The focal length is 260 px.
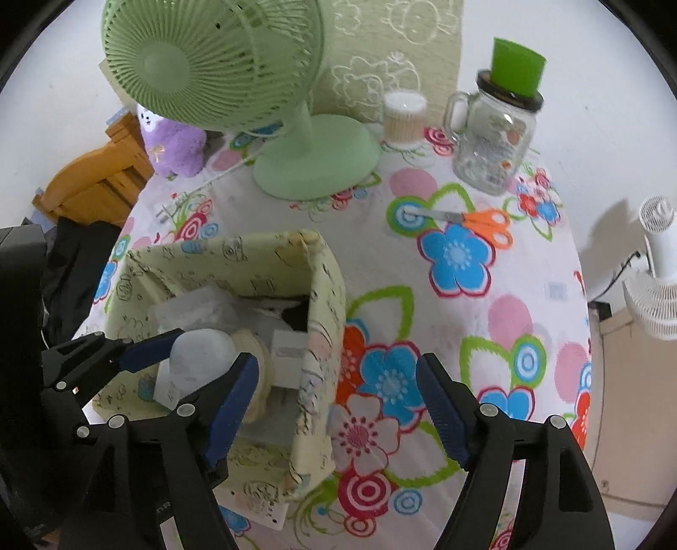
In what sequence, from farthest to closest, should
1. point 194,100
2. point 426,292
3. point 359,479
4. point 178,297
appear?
point 426,292
point 178,297
point 359,479
point 194,100

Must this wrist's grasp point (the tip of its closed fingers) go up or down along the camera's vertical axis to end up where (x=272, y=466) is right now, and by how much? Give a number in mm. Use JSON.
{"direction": "down", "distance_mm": 76}

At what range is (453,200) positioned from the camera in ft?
0.879

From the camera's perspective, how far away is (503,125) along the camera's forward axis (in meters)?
0.176

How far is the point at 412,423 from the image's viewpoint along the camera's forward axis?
0.628ft

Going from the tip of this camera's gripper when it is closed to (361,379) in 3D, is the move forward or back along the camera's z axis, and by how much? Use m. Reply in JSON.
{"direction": "forward", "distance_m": 0.083}

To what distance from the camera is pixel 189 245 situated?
0.170 meters

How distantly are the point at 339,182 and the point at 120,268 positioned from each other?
254 millimetres

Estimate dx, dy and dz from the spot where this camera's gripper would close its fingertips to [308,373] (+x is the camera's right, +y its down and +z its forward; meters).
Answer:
(-0.015, 0.005, -0.004)

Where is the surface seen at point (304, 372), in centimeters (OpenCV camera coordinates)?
(-1.6, 4.1, 12.5)

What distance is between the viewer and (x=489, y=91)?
156mm

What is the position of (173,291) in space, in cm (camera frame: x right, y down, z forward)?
(-16.9, 0.2, 23.3)

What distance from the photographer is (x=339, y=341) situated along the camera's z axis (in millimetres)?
181

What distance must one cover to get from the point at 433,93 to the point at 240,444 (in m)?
0.465

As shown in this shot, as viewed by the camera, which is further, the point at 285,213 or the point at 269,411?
the point at 285,213

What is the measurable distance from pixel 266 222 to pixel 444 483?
32.8 centimetres

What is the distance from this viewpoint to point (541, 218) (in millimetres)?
243

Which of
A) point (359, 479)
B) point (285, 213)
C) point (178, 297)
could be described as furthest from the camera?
point (285, 213)

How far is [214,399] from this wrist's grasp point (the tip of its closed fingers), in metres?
0.067

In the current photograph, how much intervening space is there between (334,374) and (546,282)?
0.242m

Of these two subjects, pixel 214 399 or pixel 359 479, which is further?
pixel 359 479

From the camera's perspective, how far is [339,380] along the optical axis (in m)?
0.215

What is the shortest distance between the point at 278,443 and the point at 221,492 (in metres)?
0.089

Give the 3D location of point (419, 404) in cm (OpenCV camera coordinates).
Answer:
(6.9, 9.6, 19.7)

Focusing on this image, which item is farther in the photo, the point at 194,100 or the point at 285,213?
the point at 285,213

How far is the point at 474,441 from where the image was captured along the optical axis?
0.063 m

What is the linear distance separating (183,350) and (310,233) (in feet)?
0.367
